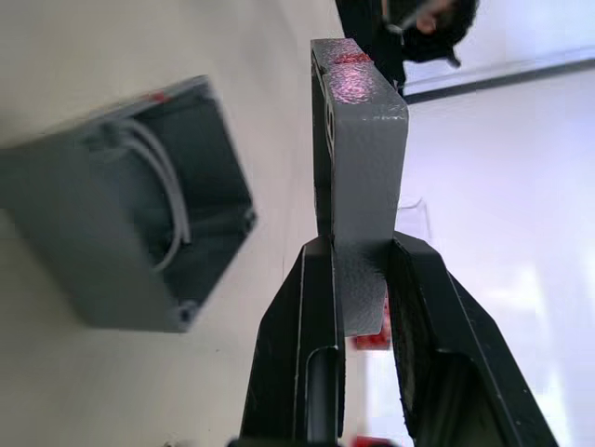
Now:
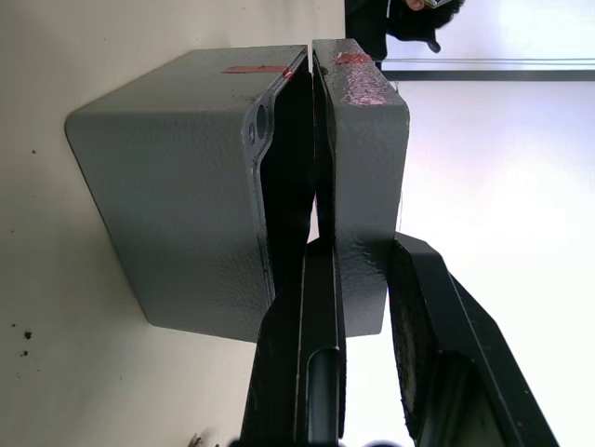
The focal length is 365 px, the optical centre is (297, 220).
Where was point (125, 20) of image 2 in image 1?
[40, 86]
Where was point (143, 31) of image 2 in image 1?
[65, 92]
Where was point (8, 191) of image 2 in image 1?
out of view
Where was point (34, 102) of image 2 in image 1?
out of view
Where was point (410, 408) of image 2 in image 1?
on the gripper
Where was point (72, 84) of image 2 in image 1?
out of view
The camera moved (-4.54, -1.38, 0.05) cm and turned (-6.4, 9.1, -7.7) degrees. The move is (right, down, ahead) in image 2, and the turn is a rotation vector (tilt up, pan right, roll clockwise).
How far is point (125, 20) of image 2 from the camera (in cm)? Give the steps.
In image 1: (40, 86)
Lens distortion: small
Without the rotation = (40, 86) rotated by (6.4, -9.1, 7.7) degrees = (-50, -31)
Parallax in x = -50 - 125 = -175 px
Pixels from centre = -50 - 297 = -347 px
Depth = (focal length · move right - pixels from centre · move ahead) / parallax = (365 · (-4.54) - (-347) · 0.05) / (-175) = (-1657.1 - (-17.35)) / (-175) = -1639.75 / (-175) = 9.4 cm
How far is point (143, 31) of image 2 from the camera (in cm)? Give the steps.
In image 1: (65, 92)
Lens distortion: small
Without the rotation = (65, 92) rotated by (6.4, -9.1, 7.7) degrees = (-16, -17)
Parallax in x = -16 - 143 = -159 px
Pixels from centre = -16 - 297 = -313 px
Depth = (focal length · move right - pixels from centre · move ahead) / parallax = (365 · (-4.54) - (-313) · 0.05) / (-159) = (-1657.1 - (-15.65)) / (-159) = -1641.45 / (-159) = 10.3 cm
